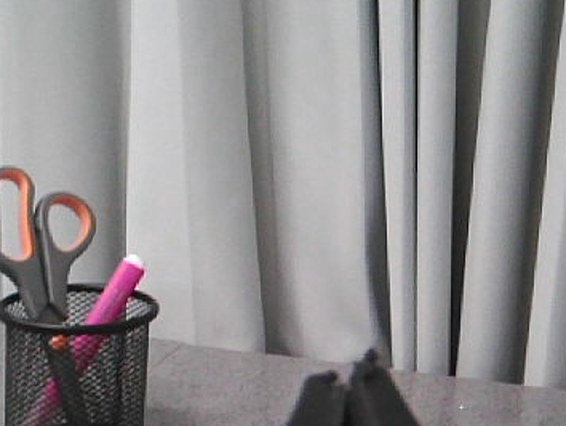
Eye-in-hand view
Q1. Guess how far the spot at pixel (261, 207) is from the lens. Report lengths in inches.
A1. Roughly 28.3 in

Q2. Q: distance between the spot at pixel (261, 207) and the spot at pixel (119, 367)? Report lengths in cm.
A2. Roughly 28.2 cm

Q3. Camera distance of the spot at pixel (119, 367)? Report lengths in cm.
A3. Roughly 46.2 cm

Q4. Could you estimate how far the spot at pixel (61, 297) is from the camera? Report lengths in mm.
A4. Roughly 498 mm

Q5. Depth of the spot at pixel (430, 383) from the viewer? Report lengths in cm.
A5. Roughly 64.4 cm

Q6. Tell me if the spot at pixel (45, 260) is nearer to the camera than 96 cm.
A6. Yes

